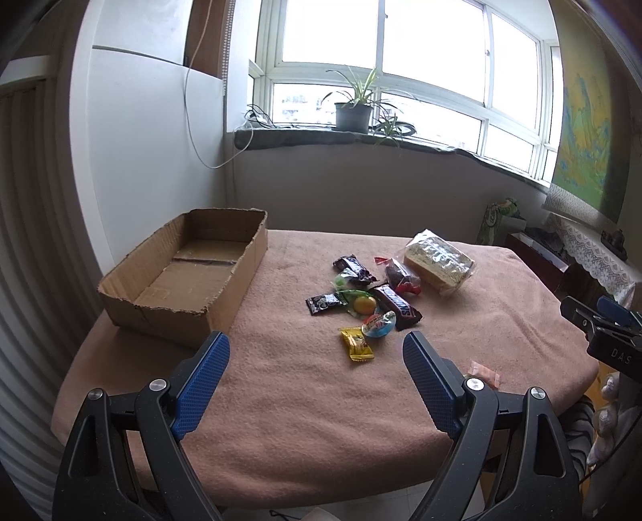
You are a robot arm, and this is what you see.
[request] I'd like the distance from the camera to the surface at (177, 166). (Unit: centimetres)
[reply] approx. 48.2 centimetres
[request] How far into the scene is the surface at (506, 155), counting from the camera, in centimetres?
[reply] approx. 143.0 centimetres
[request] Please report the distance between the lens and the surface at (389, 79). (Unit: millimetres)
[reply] approx. 1207 millimetres
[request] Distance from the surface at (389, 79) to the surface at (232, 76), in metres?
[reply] approx. 1.082 metres
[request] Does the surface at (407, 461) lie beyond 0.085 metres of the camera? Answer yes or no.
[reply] yes
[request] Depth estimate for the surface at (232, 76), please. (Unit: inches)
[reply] approx. 26.2 inches
